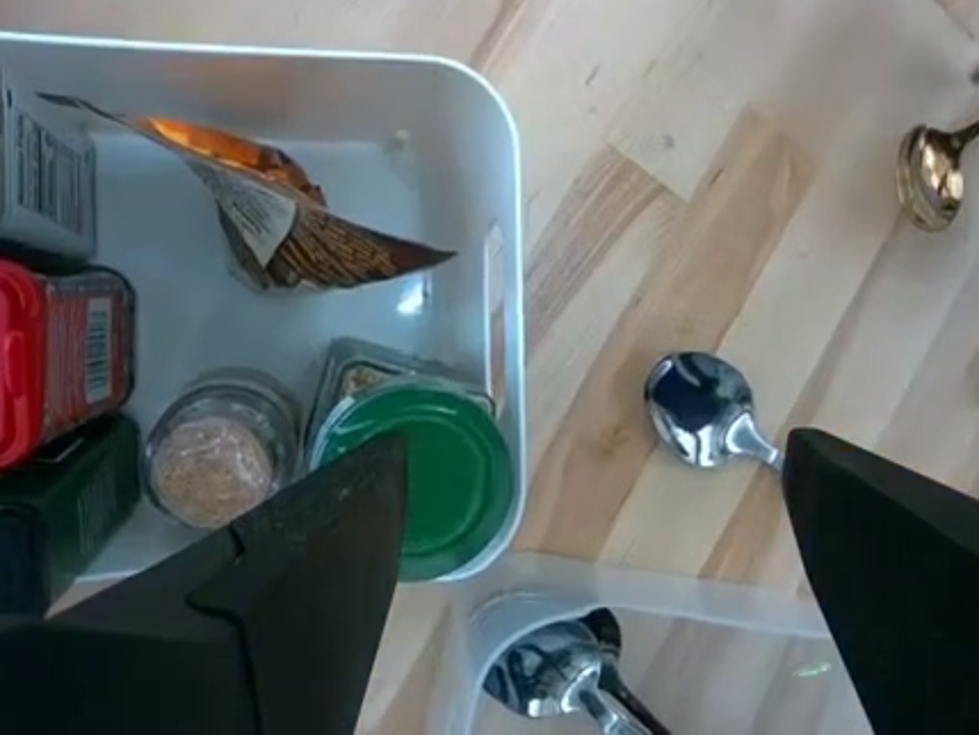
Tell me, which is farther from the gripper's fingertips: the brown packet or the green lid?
The brown packet.

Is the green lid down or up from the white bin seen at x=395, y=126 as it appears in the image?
Down.

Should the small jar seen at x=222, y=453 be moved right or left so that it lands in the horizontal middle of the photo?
Right.

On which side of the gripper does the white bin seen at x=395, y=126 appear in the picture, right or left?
Left.

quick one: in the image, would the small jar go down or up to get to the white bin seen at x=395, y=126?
Up.

